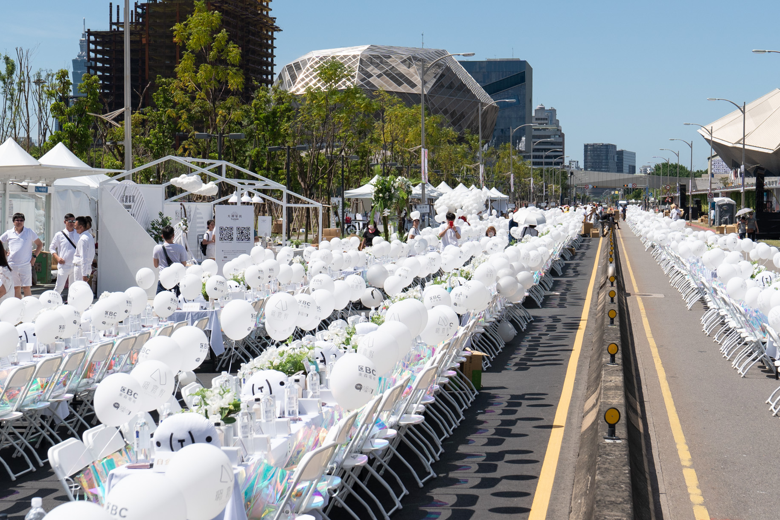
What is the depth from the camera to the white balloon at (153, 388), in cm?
524.2
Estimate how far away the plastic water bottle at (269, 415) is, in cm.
543.4
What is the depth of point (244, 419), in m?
5.09
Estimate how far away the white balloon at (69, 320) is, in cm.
803.9
